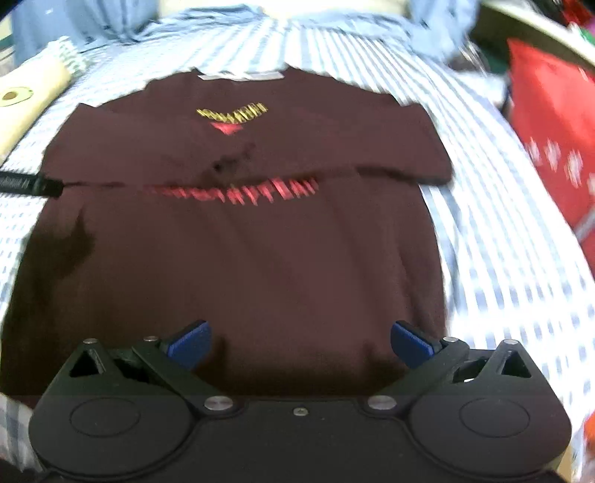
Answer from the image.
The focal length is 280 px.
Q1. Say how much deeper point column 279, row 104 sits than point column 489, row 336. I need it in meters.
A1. About 0.168 meters.

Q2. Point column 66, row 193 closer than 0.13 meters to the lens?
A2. No.

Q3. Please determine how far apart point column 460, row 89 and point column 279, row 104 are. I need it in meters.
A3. Estimated: 0.560 meters.

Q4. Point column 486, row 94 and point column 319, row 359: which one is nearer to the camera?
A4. Point column 319, row 359, by the look of it.

